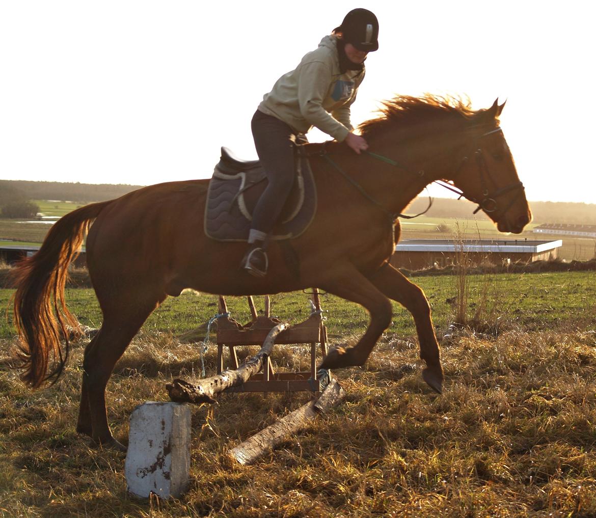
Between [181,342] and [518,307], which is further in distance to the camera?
[518,307]

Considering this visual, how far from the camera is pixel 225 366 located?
7.89 metres

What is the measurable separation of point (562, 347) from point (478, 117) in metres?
3.56

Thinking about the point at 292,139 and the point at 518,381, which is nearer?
the point at 292,139

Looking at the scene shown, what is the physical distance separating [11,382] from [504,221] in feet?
18.8

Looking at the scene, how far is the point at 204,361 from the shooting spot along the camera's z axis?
8.21 meters

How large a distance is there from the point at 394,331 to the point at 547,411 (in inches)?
253

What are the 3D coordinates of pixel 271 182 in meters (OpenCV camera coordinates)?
(-0.19, -0.57, 4.67)

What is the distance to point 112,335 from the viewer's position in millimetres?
5344

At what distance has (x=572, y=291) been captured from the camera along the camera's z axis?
17250mm

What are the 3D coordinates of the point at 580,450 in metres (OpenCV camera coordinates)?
(1.94, 1.31, 4.31)

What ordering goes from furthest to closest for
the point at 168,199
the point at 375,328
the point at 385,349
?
the point at 385,349
the point at 168,199
the point at 375,328

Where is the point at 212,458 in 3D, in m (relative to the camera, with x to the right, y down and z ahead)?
(-0.62, 1.43, 4.52)

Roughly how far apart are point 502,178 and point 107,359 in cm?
353

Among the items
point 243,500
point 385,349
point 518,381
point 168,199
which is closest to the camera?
point 243,500

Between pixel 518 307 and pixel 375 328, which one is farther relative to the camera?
pixel 518 307

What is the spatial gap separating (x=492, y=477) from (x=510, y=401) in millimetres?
1587

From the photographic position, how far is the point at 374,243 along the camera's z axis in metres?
4.73

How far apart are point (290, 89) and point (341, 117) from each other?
2.03ft

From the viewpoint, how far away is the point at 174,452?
3.94 m

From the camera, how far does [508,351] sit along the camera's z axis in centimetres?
731

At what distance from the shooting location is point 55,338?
5816 mm

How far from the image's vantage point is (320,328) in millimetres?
6531
